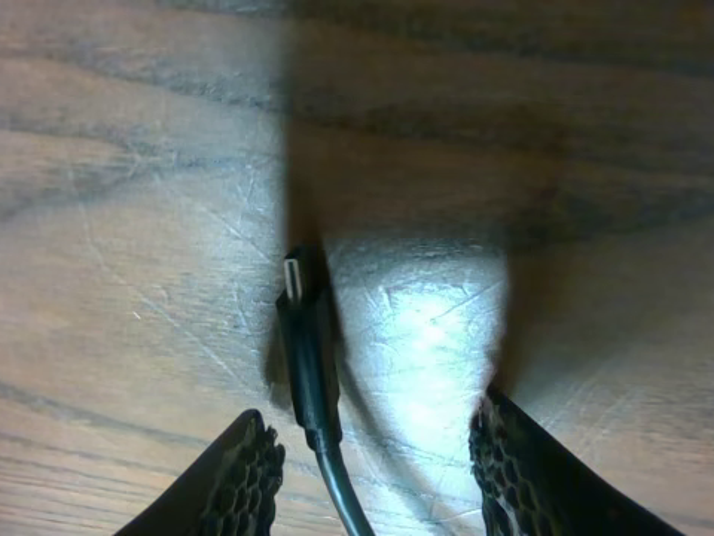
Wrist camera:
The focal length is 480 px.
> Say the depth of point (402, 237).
3.0 in
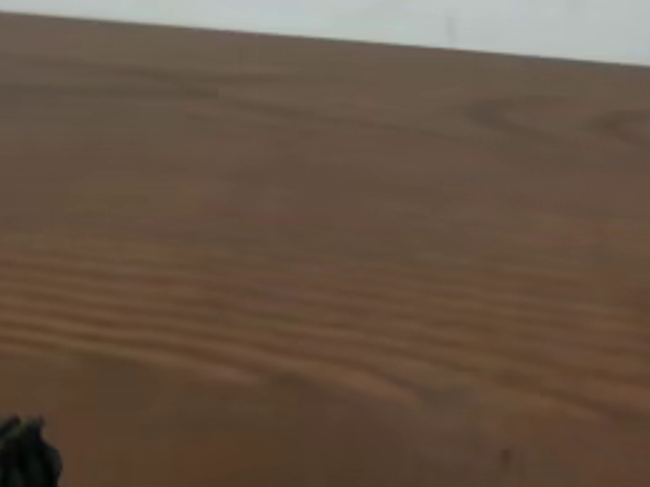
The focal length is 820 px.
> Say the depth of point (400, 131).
19.7 in
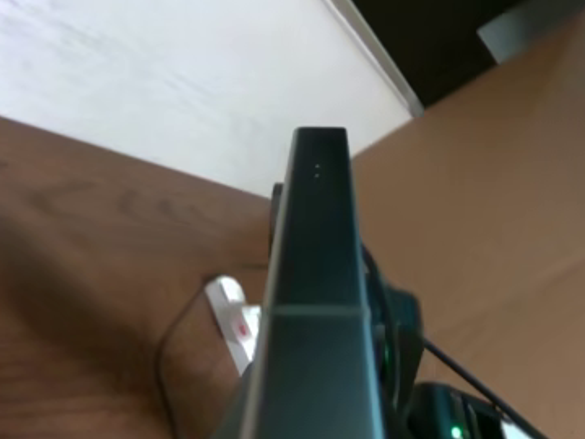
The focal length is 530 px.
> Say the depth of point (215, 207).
37.4 in
